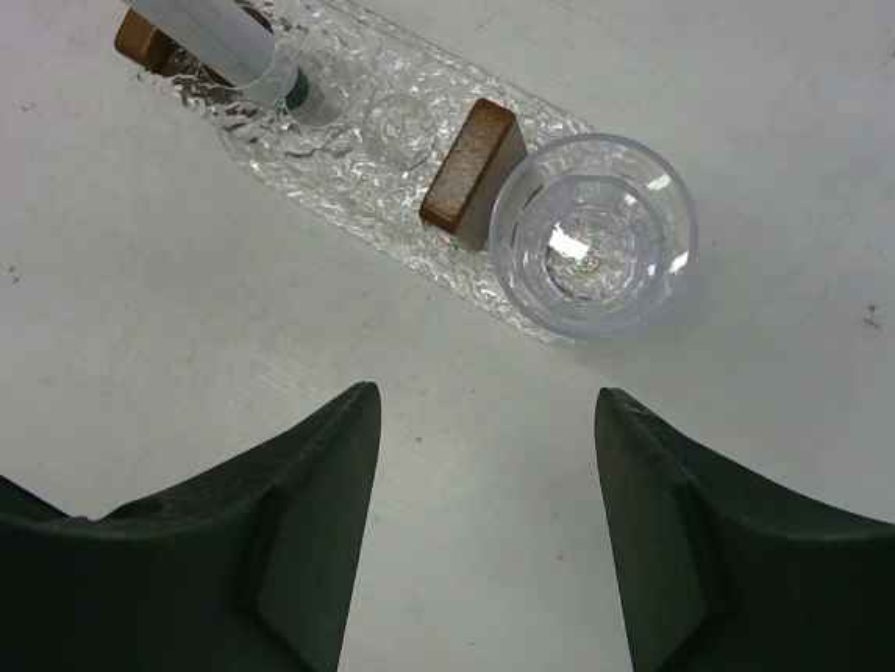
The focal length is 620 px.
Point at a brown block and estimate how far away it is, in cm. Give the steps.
Position in the image: (488, 152)
Edges: (449, 231), (509, 111)
Size in pixels = sqrt((509 - 449)**2 + (231 - 111)**2) = 134 px
Actual size ~ 5.7 cm
Depth = focal length * actual size / size in pixels = 620 * 5.7 / 134 = 26.4 cm
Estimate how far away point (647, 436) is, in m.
0.107
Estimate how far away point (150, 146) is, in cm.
37.4
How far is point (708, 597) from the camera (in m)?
0.071
